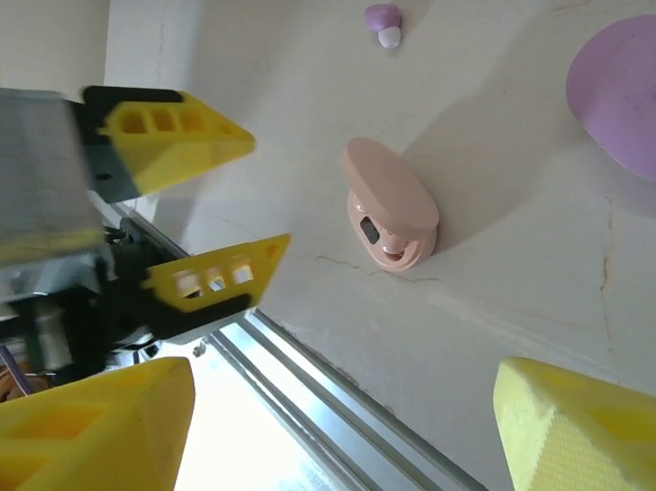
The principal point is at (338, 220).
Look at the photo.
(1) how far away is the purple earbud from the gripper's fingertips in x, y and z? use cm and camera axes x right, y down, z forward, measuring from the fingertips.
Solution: (2.2, -14.2, 14.2)
